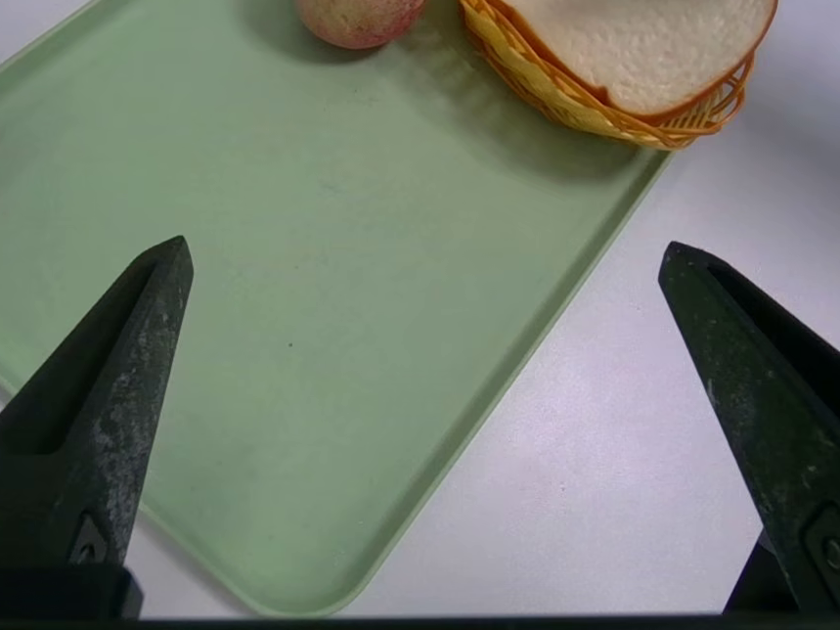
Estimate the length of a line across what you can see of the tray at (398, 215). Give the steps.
Physical span ≈ 27.2 cm
Edges: (27, 48), (491, 406)
Apparent span = √((491 - 27)² + (406 - 48)²) = 586 px
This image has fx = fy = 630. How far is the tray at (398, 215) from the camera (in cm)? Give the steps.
Distance from the camera = focal length × physical span / apparent span = 630 × 27.2 / 586 = 29.2 cm
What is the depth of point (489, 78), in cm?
34.5
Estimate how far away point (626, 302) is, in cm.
32.1
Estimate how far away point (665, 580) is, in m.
0.282
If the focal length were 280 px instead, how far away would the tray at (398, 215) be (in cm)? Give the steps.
Distance from the camera = focal length × physical span / apparent span = 280 × 27.2 / 586 = 13.0 cm
